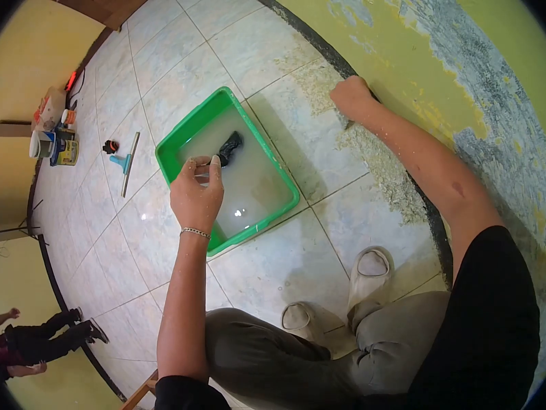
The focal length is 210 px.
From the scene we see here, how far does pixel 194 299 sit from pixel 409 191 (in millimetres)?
561

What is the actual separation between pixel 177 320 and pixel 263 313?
0.451 m

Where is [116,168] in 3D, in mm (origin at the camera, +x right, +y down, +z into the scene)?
(-712, -166, 751)

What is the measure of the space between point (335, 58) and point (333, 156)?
30.2cm

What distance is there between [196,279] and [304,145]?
17.98 inches

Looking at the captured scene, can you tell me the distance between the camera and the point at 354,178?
21.68 inches

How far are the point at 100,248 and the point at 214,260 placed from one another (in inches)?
31.59

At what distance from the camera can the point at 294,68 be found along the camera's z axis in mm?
568

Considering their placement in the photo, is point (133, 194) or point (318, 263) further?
point (133, 194)

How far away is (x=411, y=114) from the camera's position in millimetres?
321

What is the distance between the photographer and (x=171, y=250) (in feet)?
2.411

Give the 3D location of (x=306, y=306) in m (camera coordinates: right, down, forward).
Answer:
(0.104, 0.312, 0.586)

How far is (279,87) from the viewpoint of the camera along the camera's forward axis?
586 mm

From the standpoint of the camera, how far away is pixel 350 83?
0.358 m

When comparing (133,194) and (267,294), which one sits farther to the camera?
(133,194)

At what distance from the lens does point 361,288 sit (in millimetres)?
490

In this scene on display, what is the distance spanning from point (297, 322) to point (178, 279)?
445mm

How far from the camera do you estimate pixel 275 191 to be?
2.547 feet

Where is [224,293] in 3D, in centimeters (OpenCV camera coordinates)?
(-16.7, 30.7, 66.9)

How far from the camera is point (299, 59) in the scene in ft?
1.842
